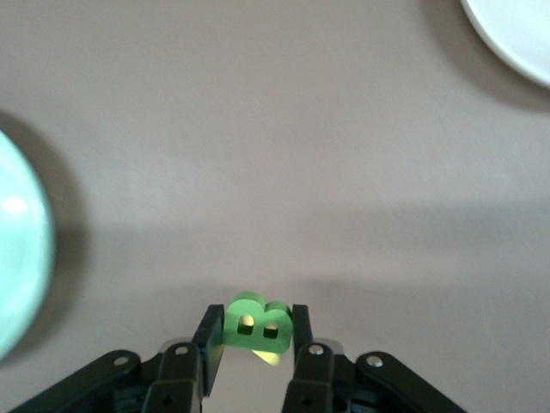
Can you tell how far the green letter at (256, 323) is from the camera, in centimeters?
15.0 cm.

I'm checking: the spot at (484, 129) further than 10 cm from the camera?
Yes.

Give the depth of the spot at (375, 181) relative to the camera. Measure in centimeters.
22.9 cm.

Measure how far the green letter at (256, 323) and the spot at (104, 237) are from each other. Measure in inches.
5.8 in.

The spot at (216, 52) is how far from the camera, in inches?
9.1 in.

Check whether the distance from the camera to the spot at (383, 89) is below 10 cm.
No.

